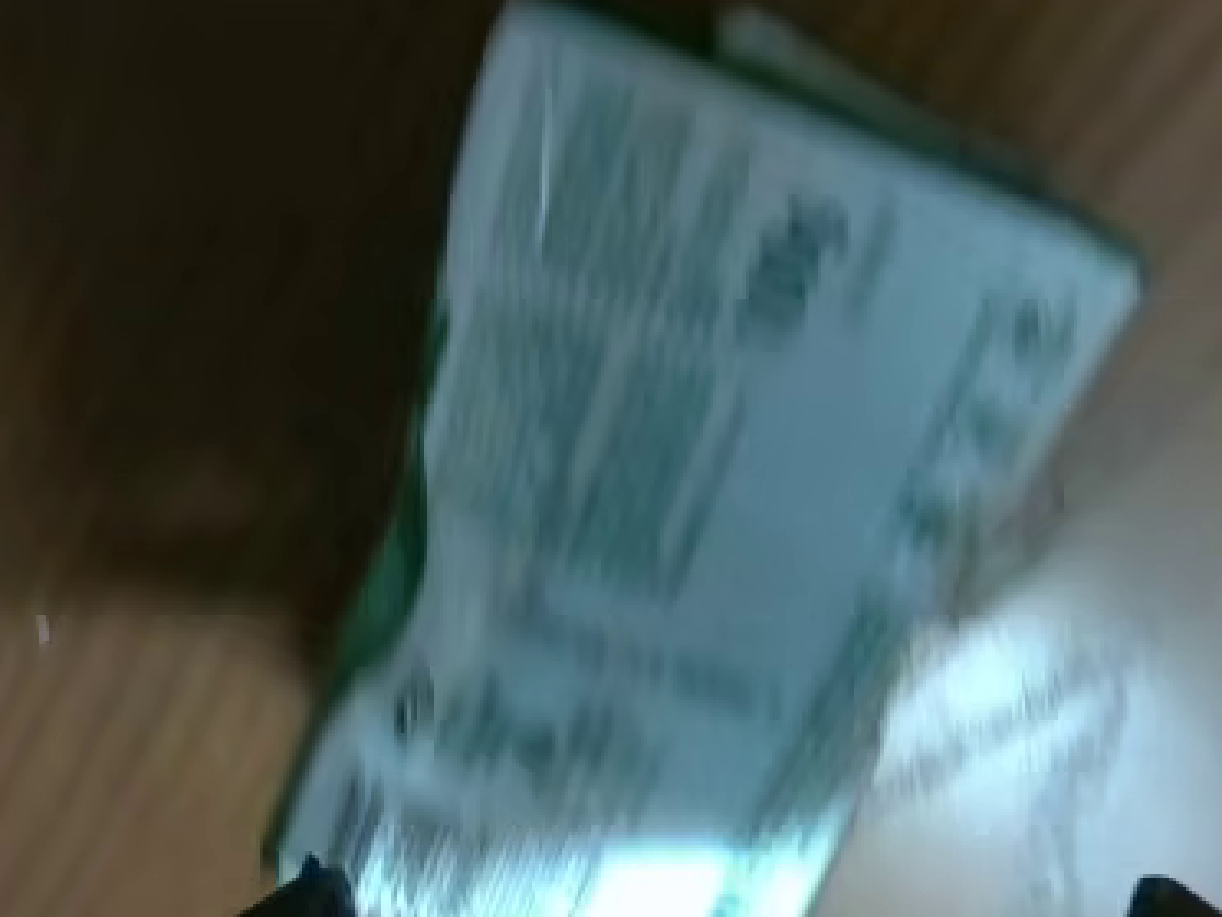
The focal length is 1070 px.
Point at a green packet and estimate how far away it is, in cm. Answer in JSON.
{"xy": [783, 313], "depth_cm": 8.3}
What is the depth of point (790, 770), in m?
0.098
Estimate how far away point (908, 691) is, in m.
0.128
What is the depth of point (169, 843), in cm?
13.7
